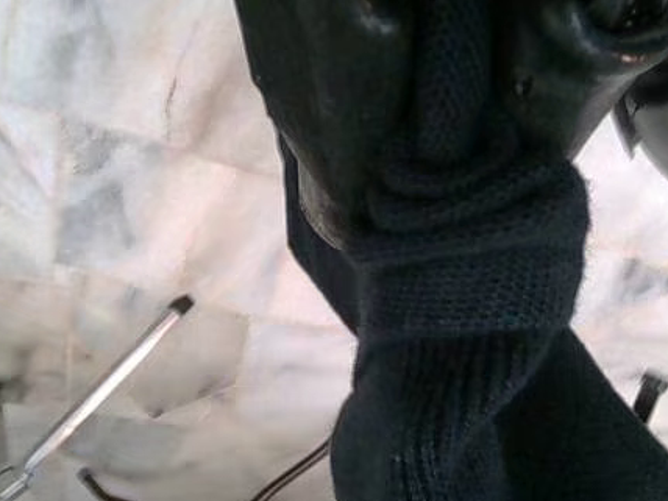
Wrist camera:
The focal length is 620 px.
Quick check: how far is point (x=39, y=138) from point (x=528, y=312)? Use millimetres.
989
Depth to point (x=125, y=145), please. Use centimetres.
92.8
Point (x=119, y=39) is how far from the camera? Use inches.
33.7
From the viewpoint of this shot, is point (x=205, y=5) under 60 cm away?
No
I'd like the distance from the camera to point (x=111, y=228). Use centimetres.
99.6
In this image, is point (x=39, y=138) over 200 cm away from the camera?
No
